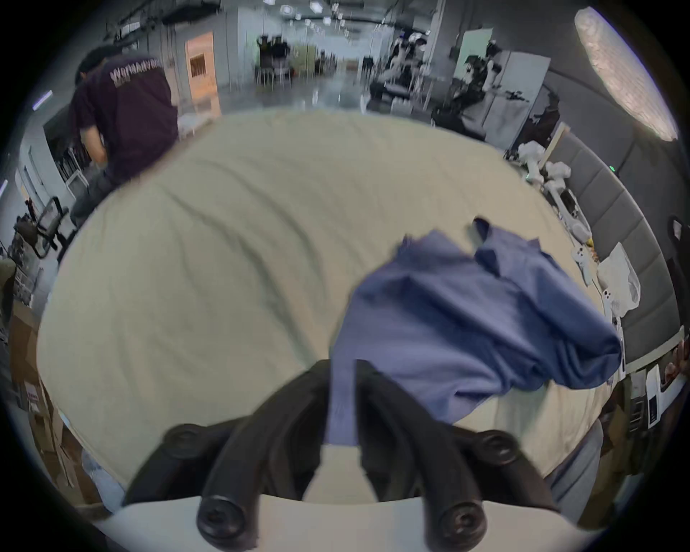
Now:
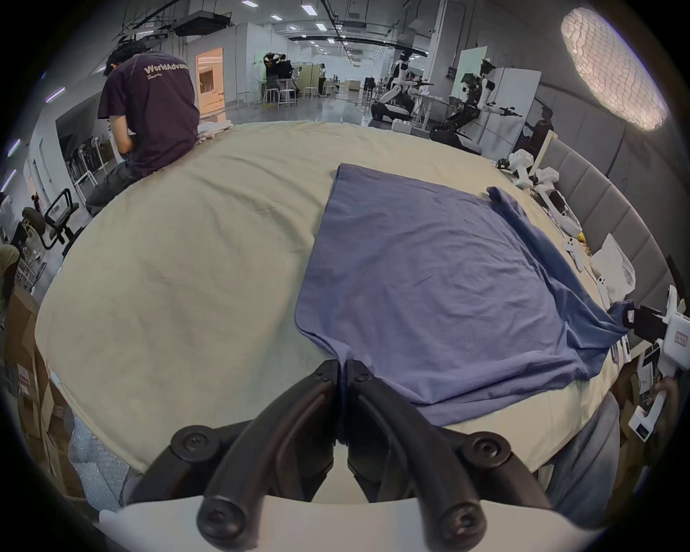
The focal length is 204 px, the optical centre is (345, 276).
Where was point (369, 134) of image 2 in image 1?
[364, 123]
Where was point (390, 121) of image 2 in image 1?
[390, 101]
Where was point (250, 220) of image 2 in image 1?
[221, 256]
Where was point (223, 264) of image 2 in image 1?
[195, 316]
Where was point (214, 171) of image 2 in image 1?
[188, 182]
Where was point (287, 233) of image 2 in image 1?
[260, 275]
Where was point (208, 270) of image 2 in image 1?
[181, 323]
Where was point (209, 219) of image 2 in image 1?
[179, 252]
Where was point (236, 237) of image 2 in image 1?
[206, 280]
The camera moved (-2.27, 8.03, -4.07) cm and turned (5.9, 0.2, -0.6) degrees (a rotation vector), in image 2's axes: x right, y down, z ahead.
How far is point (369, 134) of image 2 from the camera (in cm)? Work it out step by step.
In image 1: (364, 123)
Lens distortion: too large to triangulate
Estimated depth ≈ 66.0 cm
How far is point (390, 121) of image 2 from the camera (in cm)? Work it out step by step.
In image 1: (390, 101)
Lens distortion: too large to triangulate
Estimated depth ≈ 283.9 cm
